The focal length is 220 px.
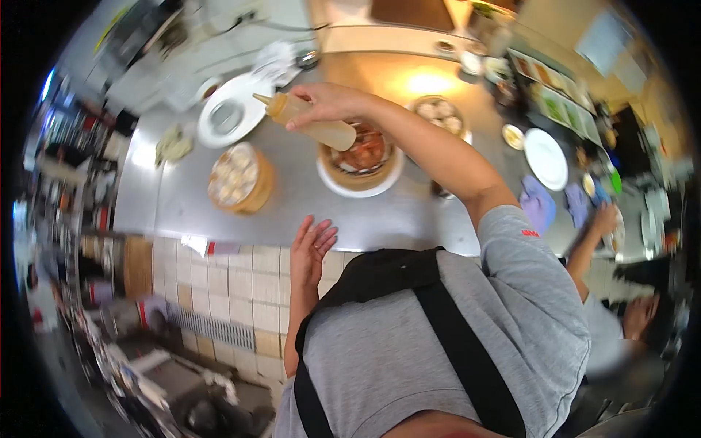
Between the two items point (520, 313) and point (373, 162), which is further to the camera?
point (373, 162)

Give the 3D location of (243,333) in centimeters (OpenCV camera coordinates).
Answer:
(-82.8, 74.7, 135.0)

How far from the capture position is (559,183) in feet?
1.464

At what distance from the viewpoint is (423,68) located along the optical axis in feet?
6.407

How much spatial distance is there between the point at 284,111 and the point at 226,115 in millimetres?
397

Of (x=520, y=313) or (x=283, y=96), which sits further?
(x=283, y=96)

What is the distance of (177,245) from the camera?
146.9 cm

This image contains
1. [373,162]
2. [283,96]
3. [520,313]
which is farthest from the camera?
[373,162]

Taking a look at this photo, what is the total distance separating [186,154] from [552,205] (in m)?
1.127

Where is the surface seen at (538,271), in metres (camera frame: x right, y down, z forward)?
(0.174, 0.040, 0.161)

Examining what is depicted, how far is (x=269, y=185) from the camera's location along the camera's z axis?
493 mm

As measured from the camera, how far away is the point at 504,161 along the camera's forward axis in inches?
19.81

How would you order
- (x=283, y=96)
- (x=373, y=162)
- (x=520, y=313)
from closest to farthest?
1. (x=520, y=313)
2. (x=283, y=96)
3. (x=373, y=162)

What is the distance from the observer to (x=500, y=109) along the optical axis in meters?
0.510

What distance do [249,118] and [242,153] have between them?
165 mm

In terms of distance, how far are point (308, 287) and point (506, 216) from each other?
0.346 m

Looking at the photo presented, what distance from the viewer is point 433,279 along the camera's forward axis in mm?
232

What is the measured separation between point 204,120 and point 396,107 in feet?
1.934

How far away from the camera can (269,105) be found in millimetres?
260

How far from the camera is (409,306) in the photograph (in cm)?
22.6

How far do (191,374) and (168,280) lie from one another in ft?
3.183

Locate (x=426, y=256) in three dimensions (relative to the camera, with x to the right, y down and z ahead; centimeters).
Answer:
(8.8, 3.2, 27.4)
